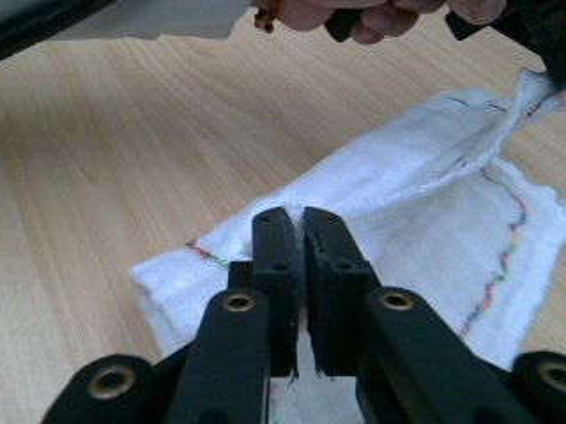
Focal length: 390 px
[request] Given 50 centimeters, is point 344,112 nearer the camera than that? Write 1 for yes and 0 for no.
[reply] 1
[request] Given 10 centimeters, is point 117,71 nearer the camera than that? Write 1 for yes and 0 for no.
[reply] 0
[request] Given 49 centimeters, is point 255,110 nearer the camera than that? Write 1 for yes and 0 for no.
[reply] 1
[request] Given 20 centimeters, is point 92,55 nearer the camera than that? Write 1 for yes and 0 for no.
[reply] 0
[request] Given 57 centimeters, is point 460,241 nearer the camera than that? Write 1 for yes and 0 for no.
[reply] 1
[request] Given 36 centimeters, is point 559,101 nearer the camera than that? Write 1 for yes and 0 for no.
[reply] 1
